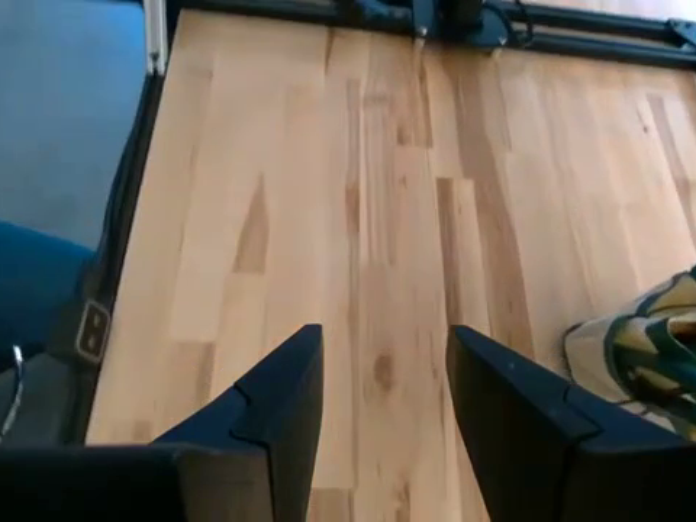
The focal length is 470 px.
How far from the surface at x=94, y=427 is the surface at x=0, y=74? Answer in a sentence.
My estimate is 165.5 centimeters.
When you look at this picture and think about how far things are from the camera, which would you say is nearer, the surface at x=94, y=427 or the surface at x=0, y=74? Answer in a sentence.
The surface at x=94, y=427 is the nearer one.
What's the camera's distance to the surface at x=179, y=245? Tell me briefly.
Roughly 46.2 centimeters from the viewpoint.
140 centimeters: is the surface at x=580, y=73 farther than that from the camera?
no
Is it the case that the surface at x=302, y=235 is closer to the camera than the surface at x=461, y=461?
no
